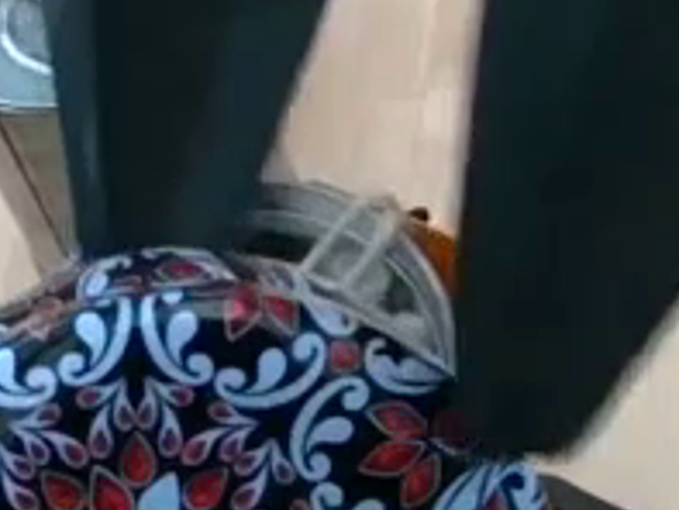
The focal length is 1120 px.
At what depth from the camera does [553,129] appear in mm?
75

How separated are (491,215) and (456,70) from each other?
0.859ft

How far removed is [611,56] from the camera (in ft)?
0.238

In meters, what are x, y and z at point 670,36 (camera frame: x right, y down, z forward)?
(0.019, -0.013, 0.072)

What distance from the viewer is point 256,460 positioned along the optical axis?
0.083 m

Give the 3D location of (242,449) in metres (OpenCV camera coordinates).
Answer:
(-0.007, 0.015, 0.083)

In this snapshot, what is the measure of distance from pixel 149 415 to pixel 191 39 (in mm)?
53

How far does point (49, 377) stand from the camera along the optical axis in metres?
0.080

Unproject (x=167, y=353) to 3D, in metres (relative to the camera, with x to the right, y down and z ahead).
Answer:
(-0.013, 0.007, 0.082)

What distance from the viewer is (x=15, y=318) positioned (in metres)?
0.085

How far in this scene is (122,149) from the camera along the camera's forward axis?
116mm

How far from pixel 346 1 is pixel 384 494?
0.935ft

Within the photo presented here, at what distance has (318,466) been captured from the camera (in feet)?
0.277

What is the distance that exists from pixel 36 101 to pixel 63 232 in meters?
0.047

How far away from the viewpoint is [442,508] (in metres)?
0.087

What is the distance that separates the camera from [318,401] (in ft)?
0.276
